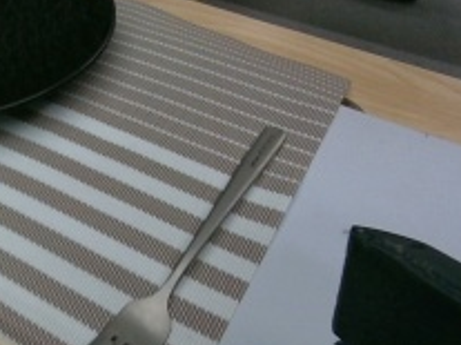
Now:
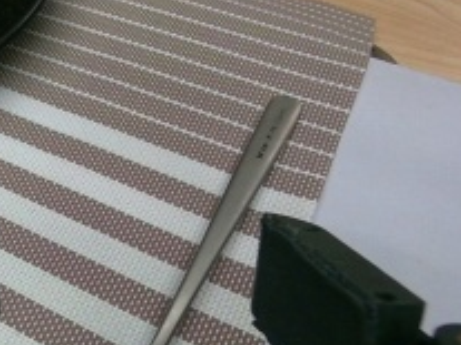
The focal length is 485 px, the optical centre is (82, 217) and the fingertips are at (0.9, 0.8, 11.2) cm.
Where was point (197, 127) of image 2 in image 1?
[208, 144]
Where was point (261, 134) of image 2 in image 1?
[255, 151]
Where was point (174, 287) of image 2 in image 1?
[185, 245]
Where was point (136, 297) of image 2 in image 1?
[157, 248]
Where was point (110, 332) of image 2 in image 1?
[140, 270]
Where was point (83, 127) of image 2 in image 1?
[126, 139]
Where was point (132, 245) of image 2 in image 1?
[156, 216]
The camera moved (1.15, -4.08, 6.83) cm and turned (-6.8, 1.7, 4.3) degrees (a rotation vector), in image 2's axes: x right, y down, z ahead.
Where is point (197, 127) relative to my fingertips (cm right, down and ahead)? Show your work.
Match in image 1: (208, 144)
Lens distortion: small
With the camera's turn undone = (208, 144) rotated by (6.8, -1.7, -4.3) degrees = (188, 76)
Parallax in y = 76 - 127 = -51 px
Pixels from centre = 76 - 217 = -141 px
Depth = (focal length * move down - pixels from centre * move ahead) / parallax = (485 * (-4.08) - (-141) * 6.83) / (-51) = (-1978.8 - (-963.03)) / (-51) = -1015.77 / (-51) = 19.9 cm
Right of the camera = (x - centre x) * depth / focal length = (197 - 82) * 19.9 / 485 = 4.7 cm
Down from the camera = (y - centre y) * depth / focal length = (127 - 217) * 19.9 / 485 = -3.7 cm
From the fingertips = (right, down, depth) - fingertips = (4.7, -3.7, 19.9) - (0.9, 0.8, 11.2) = (3.8, -4.5, 8.7) cm
Is that point where the fingertips would close? no
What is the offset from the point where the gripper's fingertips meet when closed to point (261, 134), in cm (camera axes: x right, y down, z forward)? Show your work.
Match in image 1: (255, 151)
Lens distortion: small
With the camera's turn undone = (255, 151) rotated by (6.8, -1.7, -4.3) degrees = (235, 80)
Parallax in y = 80 - 134 = -54 px
Pixels from centre = 80 - 217 = -137 px
Depth = (focal length * move down - pixels from centre * move ahead) / parallax = (485 * (-4.08) - (-137) * 6.83) / (-54) = (-1978.8 - (-935.71)) / (-54) = -1043.09 / (-54) = 19.3 cm
Right of the camera = (x - centre x) * depth / focal length = (261 - 82) * 19.3 / 485 = 7.1 cm
Down from the camera = (y - centre y) * depth / focal length = (134 - 217) * 19.3 / 485 = -3.3 cm
From the fingertips = (right, down, depth) - fingertips = (7.1, -3.3, 19.3) - (0.9, 0.8, 11.2) = (6.2, -4.1, 8.1) cm
Is that point where the fingertips would close? no
